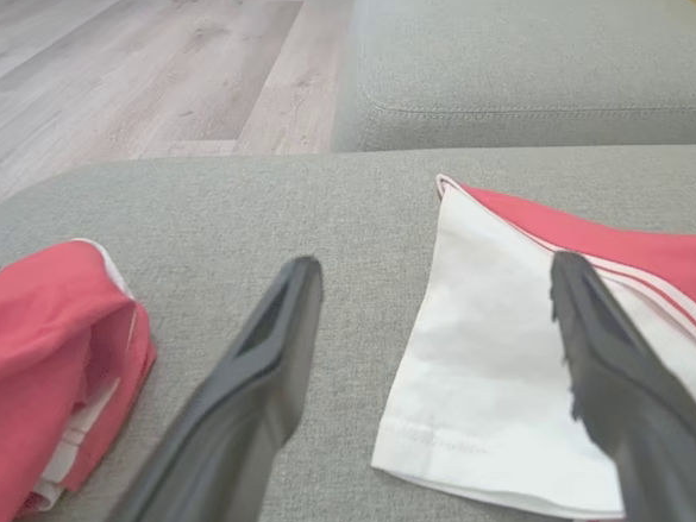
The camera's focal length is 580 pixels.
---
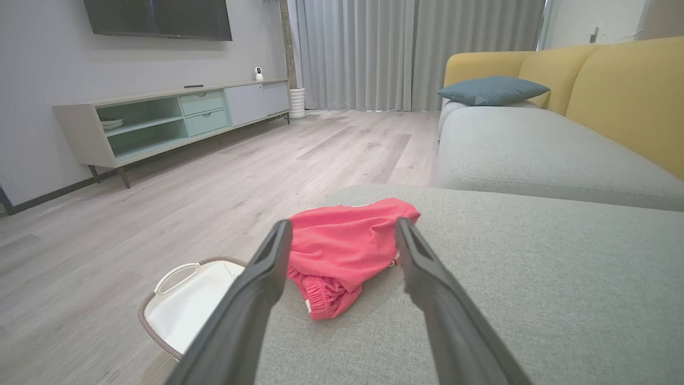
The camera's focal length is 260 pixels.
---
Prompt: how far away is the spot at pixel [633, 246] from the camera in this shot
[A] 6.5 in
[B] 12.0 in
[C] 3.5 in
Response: [B]

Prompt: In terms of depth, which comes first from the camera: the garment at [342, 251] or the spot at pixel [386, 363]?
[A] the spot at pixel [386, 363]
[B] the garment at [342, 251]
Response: [A]

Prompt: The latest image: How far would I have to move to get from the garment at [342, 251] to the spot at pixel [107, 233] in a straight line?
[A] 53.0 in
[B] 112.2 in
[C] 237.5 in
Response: [A]

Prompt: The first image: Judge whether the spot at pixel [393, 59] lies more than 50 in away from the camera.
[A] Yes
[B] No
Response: [B]

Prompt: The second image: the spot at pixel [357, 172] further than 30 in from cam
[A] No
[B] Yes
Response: [B]

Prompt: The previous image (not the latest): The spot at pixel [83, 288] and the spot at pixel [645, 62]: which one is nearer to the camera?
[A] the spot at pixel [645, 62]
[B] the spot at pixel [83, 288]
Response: [B]

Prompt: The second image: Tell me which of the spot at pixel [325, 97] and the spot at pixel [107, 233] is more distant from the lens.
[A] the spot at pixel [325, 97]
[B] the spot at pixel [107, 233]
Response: [A]

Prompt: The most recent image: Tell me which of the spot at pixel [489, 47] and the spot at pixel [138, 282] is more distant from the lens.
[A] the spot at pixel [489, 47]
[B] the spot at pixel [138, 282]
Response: [A]

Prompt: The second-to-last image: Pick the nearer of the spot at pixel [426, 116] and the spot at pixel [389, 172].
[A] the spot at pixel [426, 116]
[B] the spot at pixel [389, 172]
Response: [B]

